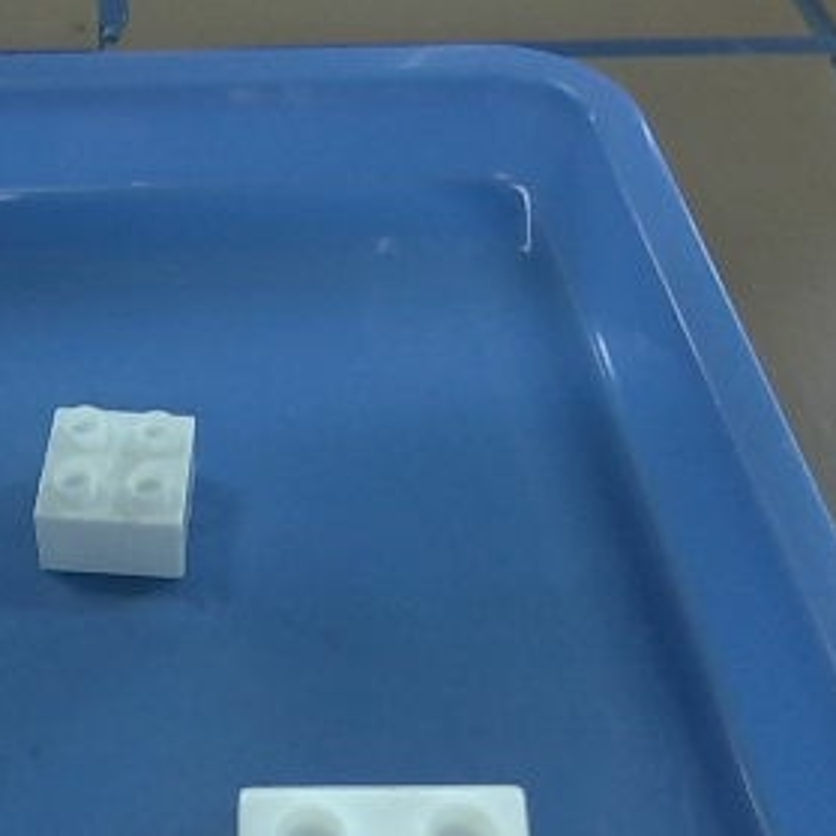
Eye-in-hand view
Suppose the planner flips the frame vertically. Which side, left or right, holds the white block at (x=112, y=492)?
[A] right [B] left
[B]
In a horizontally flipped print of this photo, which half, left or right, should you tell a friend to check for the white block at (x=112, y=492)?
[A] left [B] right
[B]
